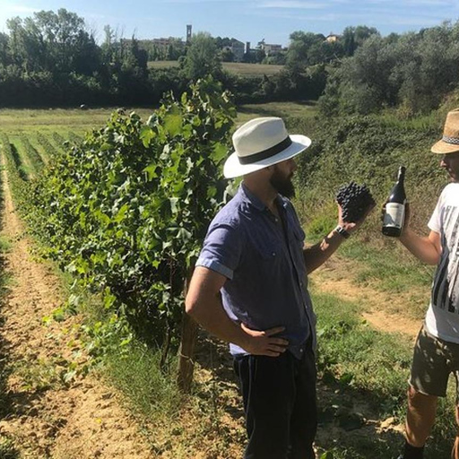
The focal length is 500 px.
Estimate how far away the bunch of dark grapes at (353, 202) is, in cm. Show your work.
Opposite edges: (354, 181), (354, 223)
Real size ≈ 23.9 cm
Size in the image = 223 - 181 = 42 px
Distance = focal length * real size / size in the image = 500 * 23.9 / 42 = 284.5 cm
